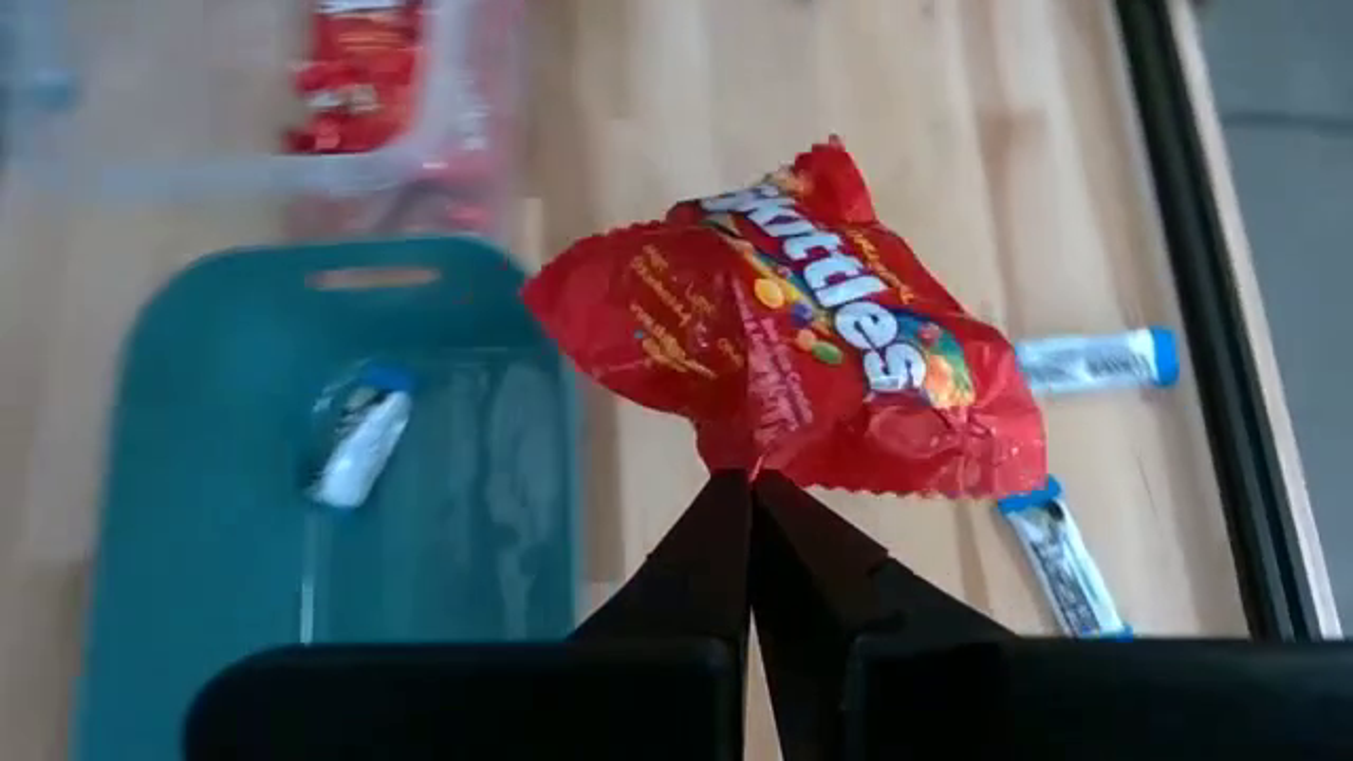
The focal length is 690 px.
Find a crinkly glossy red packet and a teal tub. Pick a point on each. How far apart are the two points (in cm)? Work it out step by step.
Crinkly glossy red packet: pixel (753, 313), depth ≈ 11.1 cm
Teal tub: pixel (242, 571), depth ≈ 33.9 cm
Offset in the image plane ≈ 25.6 cm
Depth offset = 33.9 − 11.1 = 22.8 cm
Distance = √(offset in the image plane² + depth offset²) = √(25.6² + 22.8²) = 34.3 cm
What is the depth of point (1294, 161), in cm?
129.6
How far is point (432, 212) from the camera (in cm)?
42.3
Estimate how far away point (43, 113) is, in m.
0.453
